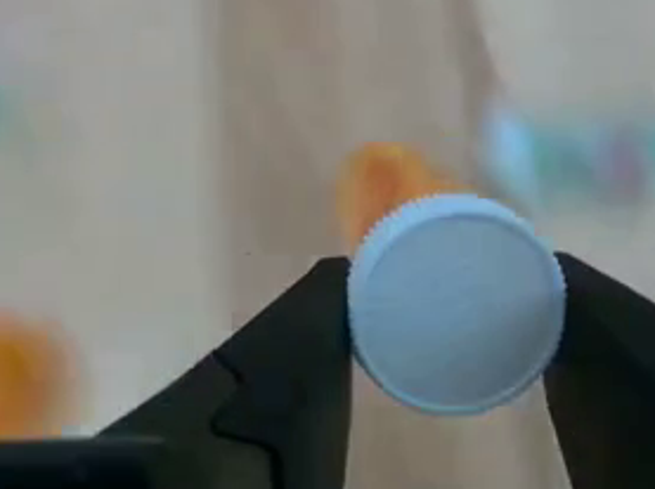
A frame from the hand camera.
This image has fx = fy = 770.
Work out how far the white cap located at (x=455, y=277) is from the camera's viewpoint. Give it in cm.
Estimated at 9.1 cm.
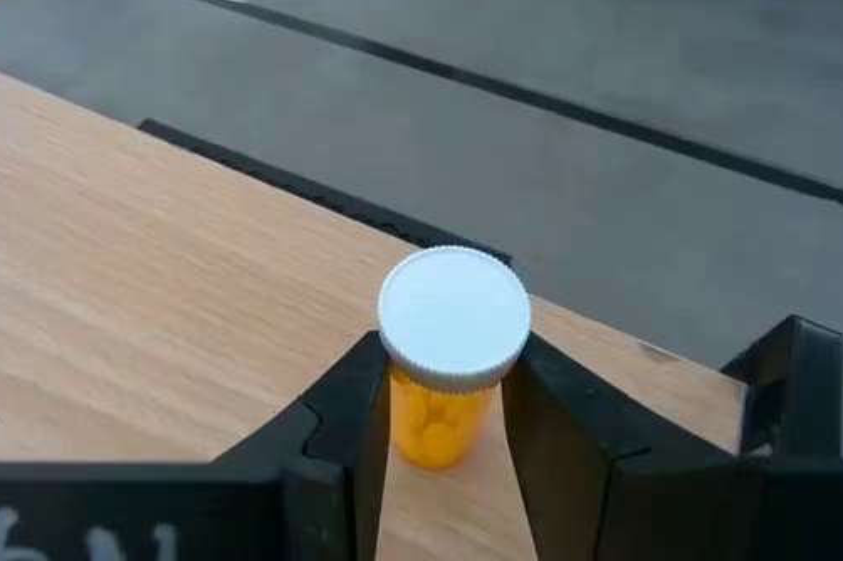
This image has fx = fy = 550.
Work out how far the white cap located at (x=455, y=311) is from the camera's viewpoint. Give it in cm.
Estimated at 9.5 cm.
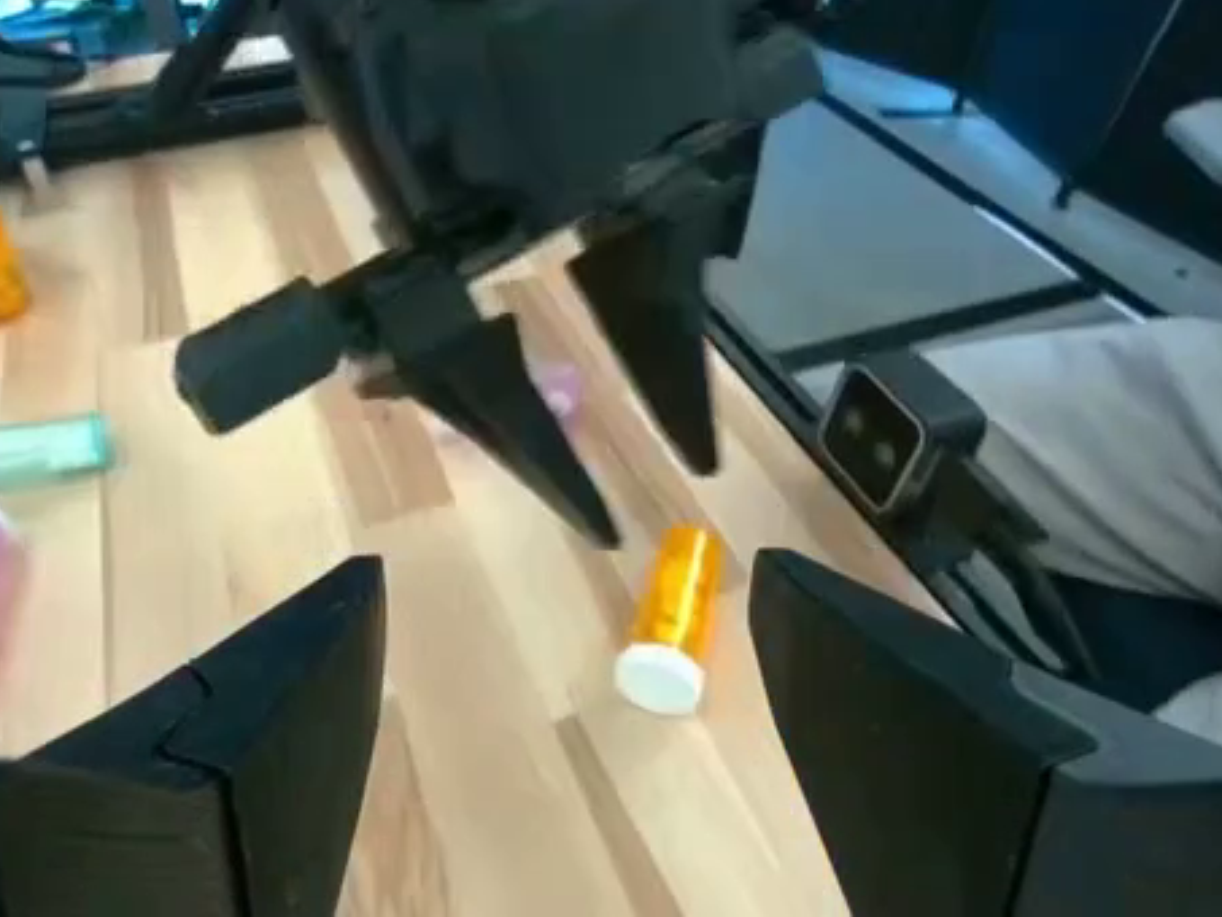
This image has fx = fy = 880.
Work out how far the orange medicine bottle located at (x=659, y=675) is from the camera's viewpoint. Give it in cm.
Estimated at 26.7 cm.
